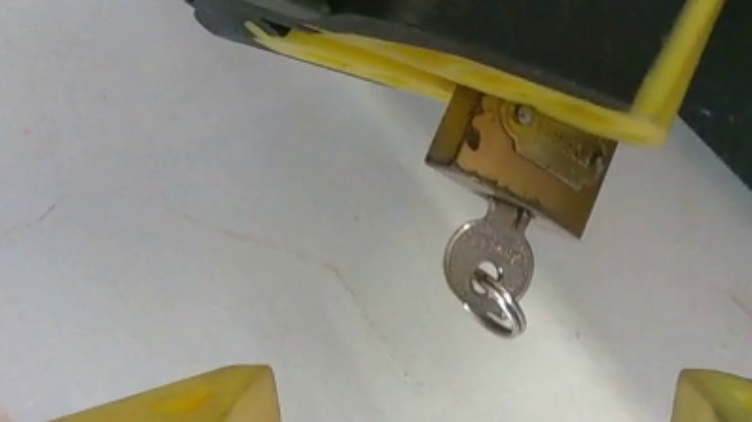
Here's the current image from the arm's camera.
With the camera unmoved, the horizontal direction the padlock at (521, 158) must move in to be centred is left.
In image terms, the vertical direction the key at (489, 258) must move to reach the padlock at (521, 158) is up.
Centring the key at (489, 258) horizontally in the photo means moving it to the left.
